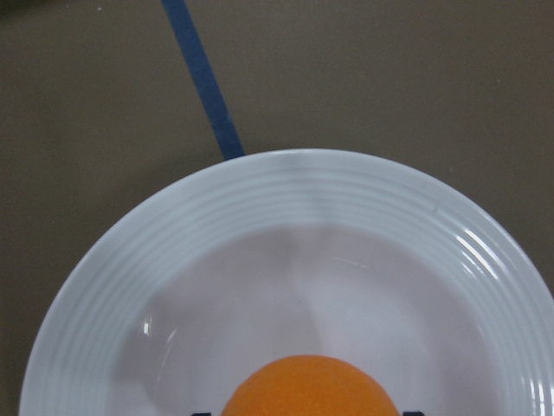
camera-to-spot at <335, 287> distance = 0.180 meters
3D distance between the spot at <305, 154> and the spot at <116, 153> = 0.090 meters
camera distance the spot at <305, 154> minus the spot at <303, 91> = -0.036 meters
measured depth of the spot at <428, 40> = 0.193 meters
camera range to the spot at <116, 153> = 0.185 meters
